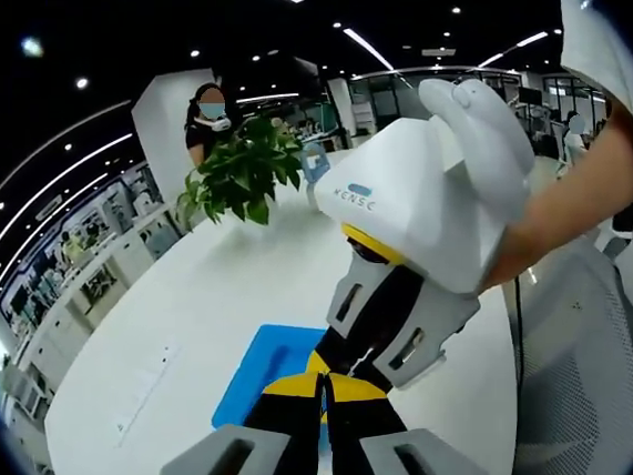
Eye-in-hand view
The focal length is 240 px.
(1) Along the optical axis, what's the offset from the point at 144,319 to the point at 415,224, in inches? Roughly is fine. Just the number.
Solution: -18
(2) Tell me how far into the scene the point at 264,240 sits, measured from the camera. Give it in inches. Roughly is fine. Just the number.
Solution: 27
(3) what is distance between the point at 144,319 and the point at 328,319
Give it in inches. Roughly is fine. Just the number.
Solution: 25
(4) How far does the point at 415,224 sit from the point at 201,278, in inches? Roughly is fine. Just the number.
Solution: 26
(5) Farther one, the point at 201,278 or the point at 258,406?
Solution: point at 201,278
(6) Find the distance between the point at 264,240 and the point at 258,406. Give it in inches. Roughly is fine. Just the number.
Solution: 25
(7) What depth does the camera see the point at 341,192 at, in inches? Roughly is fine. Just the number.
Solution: 3
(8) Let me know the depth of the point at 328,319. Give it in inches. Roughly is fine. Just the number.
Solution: 6
